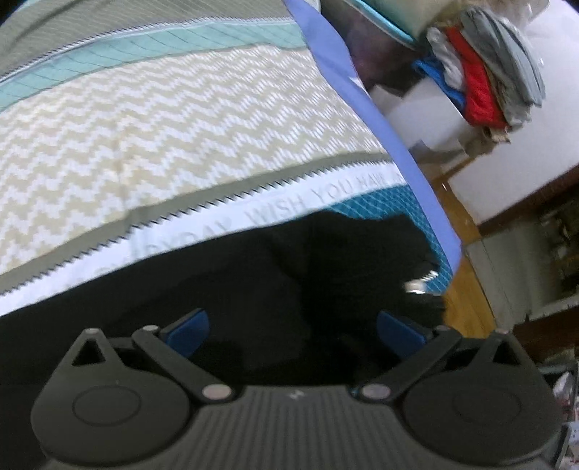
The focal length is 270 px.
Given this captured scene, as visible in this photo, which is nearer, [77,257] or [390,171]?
[77,257]

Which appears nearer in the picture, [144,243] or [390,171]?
[144,243]

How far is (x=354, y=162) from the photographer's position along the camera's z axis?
0.34 metres

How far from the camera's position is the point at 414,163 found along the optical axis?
43.8cm

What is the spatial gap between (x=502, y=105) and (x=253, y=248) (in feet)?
1.59

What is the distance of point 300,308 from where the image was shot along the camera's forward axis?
0.22m

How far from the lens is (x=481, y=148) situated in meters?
0.49

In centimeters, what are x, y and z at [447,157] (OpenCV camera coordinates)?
(36.3, -21.1, 54.9)

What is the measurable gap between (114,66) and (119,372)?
0.42 meters

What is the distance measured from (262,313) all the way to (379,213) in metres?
0.20

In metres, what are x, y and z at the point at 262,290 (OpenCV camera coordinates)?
(-0.027, 0.037, 0.217)

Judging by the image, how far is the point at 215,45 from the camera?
34.9 centimetres

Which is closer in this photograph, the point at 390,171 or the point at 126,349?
the point at 126,349

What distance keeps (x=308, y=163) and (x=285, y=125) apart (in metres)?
0.07

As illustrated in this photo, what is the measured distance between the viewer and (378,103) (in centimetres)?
54.1

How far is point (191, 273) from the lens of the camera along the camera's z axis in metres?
0.20

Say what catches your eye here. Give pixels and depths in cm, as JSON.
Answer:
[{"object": "patterned bed cover", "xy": [180, 126], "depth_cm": 26.6}]

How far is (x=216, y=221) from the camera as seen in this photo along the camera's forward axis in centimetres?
24.0
